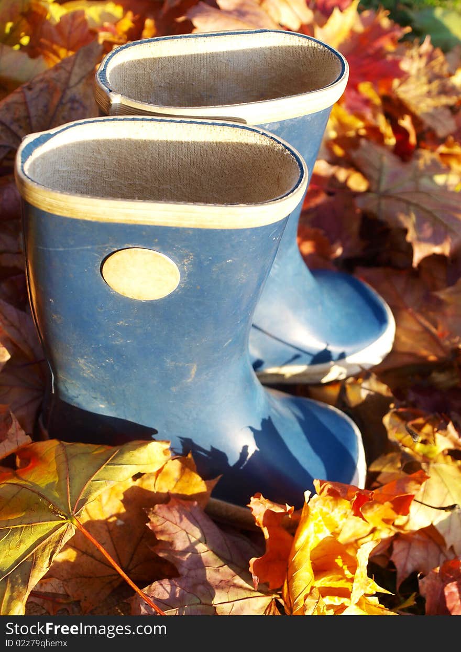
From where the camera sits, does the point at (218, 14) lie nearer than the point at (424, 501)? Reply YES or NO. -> NO.
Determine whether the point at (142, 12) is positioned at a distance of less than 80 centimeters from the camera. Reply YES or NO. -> YES.
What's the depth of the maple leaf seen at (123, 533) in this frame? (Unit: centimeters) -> 41.1
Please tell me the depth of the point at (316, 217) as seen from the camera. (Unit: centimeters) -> 58.9
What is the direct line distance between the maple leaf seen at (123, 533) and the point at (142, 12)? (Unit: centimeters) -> 34.2
